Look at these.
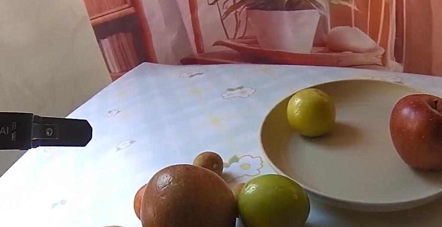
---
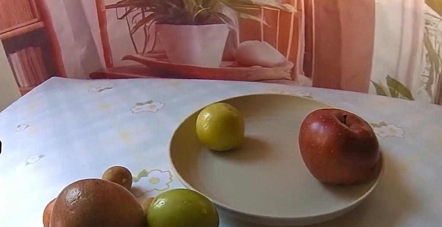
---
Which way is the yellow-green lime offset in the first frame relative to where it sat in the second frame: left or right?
Right.
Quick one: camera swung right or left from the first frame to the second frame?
Right.
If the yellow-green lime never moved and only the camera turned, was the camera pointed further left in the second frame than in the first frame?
No.
